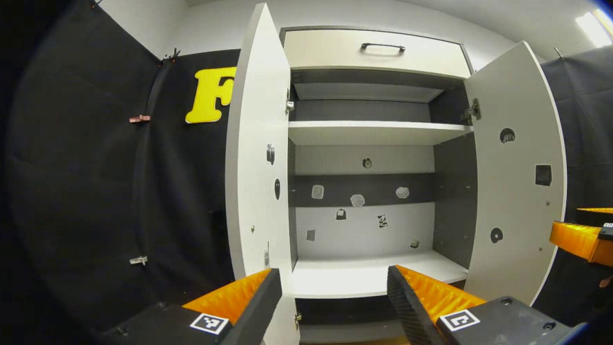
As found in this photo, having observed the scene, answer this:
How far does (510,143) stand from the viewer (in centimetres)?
26.7

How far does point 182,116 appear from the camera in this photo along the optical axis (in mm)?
790

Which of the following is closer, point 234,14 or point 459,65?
point 459,65

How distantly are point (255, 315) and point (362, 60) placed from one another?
555 mm

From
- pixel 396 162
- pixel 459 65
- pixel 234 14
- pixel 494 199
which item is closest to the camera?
pixel 494 199

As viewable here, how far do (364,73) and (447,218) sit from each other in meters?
0.52

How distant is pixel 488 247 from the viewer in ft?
1.01

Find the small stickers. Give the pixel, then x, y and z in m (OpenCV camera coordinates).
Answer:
(383,220), at (0.238, 0.173, 0.646)

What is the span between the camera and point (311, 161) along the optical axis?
688 millimetres

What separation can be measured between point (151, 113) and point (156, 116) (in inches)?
1.35

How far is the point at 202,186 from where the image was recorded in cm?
76.9

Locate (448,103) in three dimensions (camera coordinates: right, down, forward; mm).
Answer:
(414, -234, 524)

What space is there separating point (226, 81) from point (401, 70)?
26.92 inches

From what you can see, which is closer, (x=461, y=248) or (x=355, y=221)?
(x=461, y=248)

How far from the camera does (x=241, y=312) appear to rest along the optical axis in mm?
89

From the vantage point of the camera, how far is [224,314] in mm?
85

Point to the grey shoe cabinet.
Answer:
(372, 143)

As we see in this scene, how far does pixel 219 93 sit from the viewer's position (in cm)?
79.9

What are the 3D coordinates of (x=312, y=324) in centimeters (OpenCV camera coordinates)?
(0.1, 53.1, 52.8)
